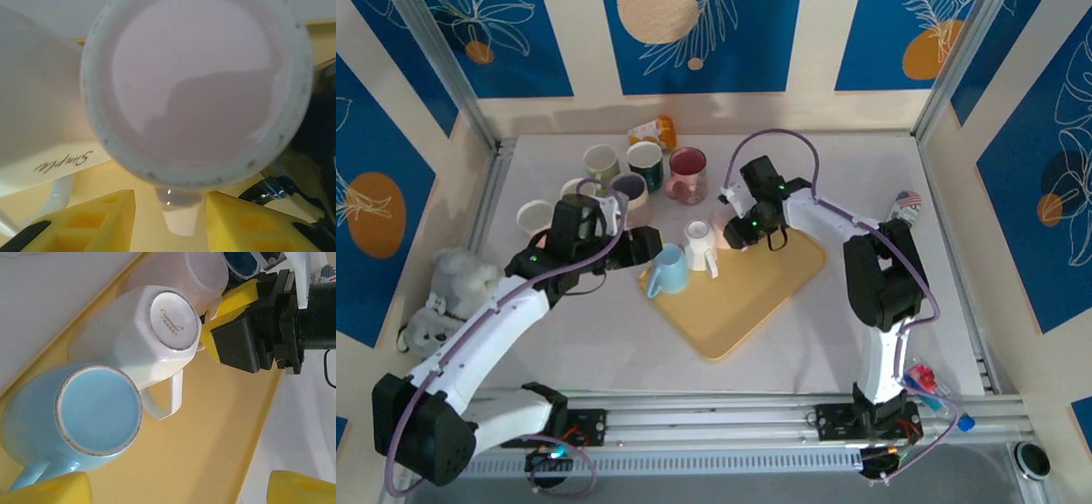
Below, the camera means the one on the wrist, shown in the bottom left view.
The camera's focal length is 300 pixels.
What distance is the white mug located at (172,322) from the camera at in millimeters? Just the number.
226
What's the distance from my viewpoint to the pale pink mug located at (201,262) in millimeters? Just the number.
268
what depth is point (208,456) at
(in millimeters) Just the number.
359
